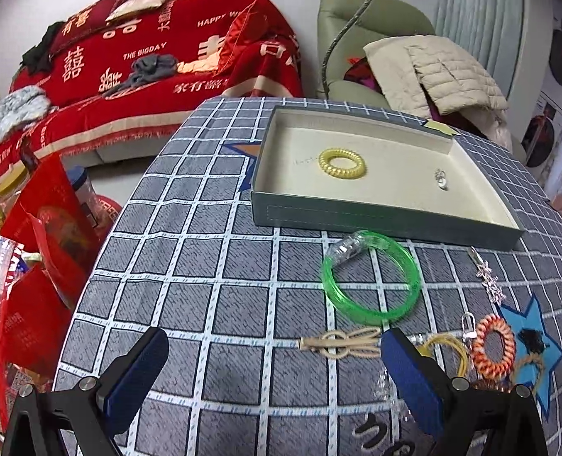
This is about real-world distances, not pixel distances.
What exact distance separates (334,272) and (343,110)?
360mm

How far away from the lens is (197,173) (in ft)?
0.881

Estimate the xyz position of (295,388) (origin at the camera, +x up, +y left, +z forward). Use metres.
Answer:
(-0.091, -0.009, 0.125)

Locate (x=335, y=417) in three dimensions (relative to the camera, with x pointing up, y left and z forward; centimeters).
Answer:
(-10.5, -3.2, 11.2)

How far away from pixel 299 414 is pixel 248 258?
0.115 m

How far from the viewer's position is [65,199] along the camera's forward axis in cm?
34.2

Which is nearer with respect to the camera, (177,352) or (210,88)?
(177,352)

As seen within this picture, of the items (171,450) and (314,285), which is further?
(314,285)

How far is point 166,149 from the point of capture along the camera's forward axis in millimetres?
299

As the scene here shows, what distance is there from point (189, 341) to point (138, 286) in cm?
6.2

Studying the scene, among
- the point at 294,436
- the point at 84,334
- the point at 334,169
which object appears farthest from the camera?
the point at 334,169

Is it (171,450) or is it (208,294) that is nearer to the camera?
(171,450)

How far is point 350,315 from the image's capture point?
15.7 centimetres

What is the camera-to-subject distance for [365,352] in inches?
5.56

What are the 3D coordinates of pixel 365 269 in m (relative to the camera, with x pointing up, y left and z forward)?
(-0.031, -0.065, 0.187)

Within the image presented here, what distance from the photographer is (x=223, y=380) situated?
12.7cm

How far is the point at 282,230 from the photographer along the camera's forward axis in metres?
0.212

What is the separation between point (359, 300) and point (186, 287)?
0.123 m

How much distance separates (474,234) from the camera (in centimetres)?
19.5

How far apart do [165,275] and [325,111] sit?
29.7 centimetres

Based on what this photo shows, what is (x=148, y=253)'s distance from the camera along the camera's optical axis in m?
0.189

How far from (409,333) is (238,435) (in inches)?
5.04

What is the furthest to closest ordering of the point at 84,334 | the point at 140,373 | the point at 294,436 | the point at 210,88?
the point at 210,88 → the point at 84,334 → the point at 294,436 → the point at 140,373
